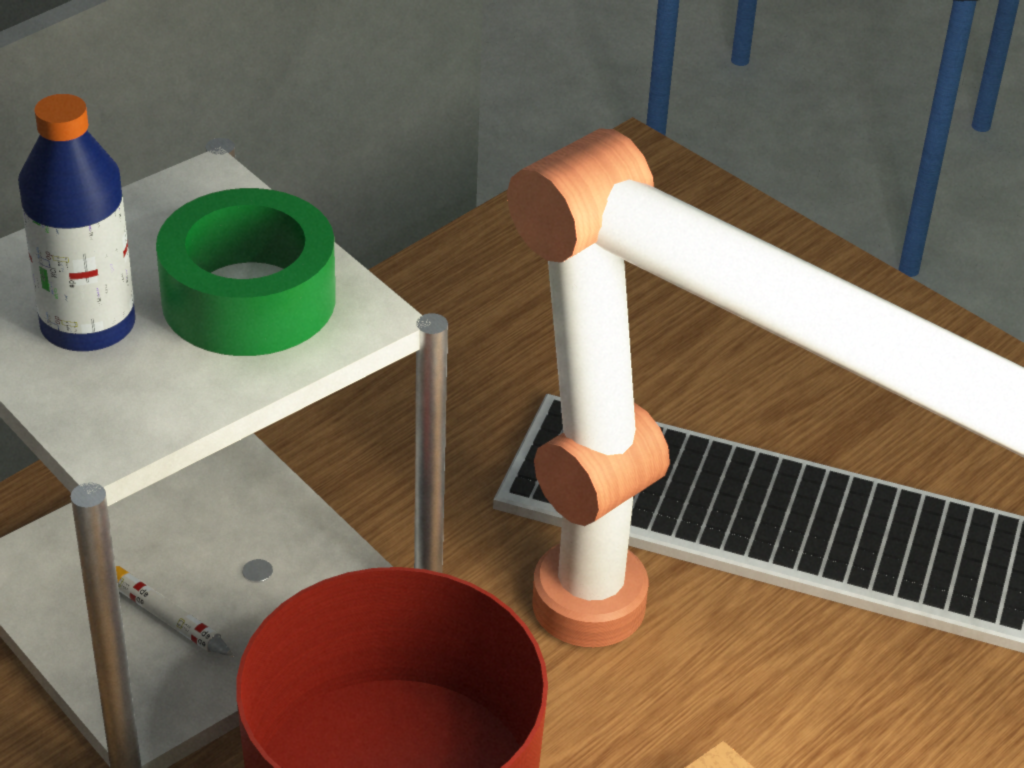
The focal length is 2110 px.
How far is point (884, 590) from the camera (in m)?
1.57
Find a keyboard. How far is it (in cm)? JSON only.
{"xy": [813, 531], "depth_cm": 160.8}
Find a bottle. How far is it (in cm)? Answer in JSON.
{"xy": [76, 231], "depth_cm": 126.9}
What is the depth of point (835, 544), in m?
1.60
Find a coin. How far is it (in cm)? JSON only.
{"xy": [257, 571], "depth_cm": 155.5}
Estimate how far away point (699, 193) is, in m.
1.95
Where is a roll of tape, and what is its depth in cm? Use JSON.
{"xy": [253, 302], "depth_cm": 130.6}
